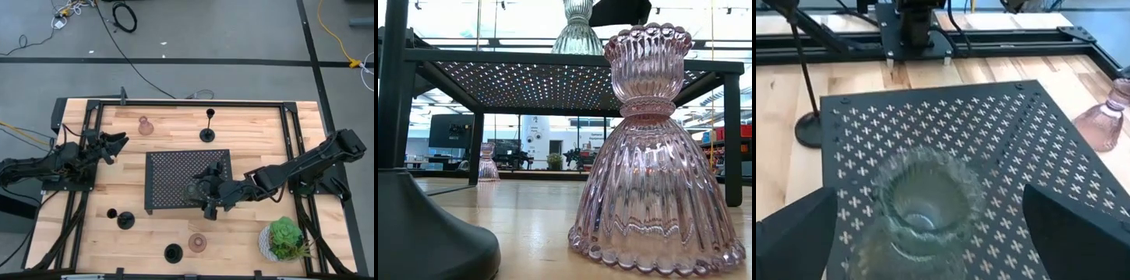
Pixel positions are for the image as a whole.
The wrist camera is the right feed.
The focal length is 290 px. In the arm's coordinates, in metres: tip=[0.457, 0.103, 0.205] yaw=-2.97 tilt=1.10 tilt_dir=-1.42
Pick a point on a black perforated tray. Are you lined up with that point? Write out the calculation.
Black perforated tray: pixel (1015, 145)
Going straight down, the gripper lands at: (933, 197)
Gap right in the image ≈ 0.082 m
Gap up in the image ≈ 0.104 m
Image right, in the arm's axes = (cos(yaw), sin(yaw)) = (cos(-2.97), sin(-2.97)) = (-0.985, -0.171)
Image up, in the arm's axes = (-sin(yaw), cos(yaw)) = (0.171, -0.985)
Move = gap right · image right + gap up · image up = 0.082 · (-0.985, -0.171) + 0.104 · (0.171, -0.985) = (-0.063, -0.116) m
Goal = tip + move = (0.457, 0.103) + (-0.063, -0.116) = (0.394, -0.013) m
Distance to move = √((-0.063)² + (-0.116)²) = 0.132 m
Lined up (within 0.02 m)? 0.132 ≥ 0.02, so no
